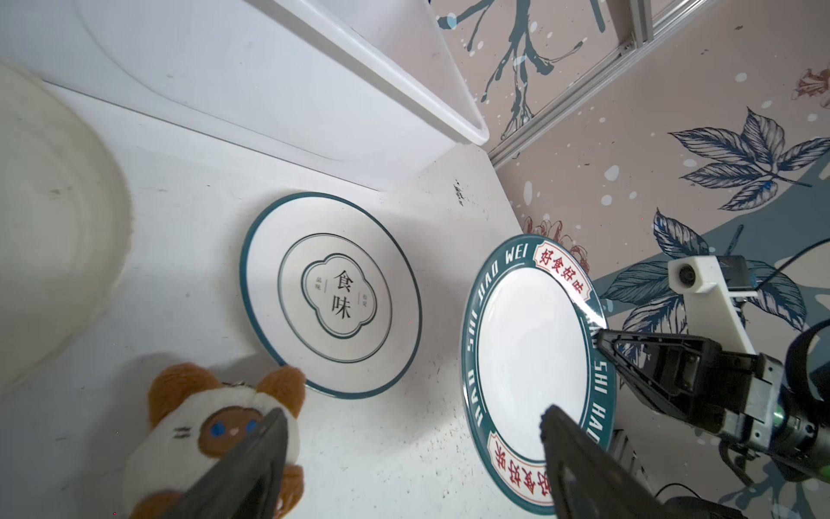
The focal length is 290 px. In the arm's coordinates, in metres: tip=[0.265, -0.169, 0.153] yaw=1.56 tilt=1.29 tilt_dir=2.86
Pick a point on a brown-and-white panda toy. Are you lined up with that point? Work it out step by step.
Brown-and-white panda toy: pixel (210, 432)
Going straight down, the gripper lands at: (246, 469)
Gap right in the picture ≈ -0.033 m
Gap up in the picture ≈ 0.009 m
Picture right, in the arm's axes = (cos(yaw), sin(yaw)) = (cos(1.56), sin(1.56)) = (0.011, 1.000)
Picture up, in the arm's axes = (-sin(yaw), cos(yaw)) = (-1.000, 0.011)
Move = gap right × picture right + gap up × picture up = -0.033 × (0.011, 1.000) + 0.009 × (-1.000, 0.011) = (-0.009, -0.033) m
Goal = tip + move = (0.265, -0.169) + (-0.009, -0.033) = (0.256, -0.202) m
Length of the move = √((-0.009)² + (-0.033)²) = 0.034 m
Lined up (within 0.02 m)? 0.034 ≥ 0.02, so no
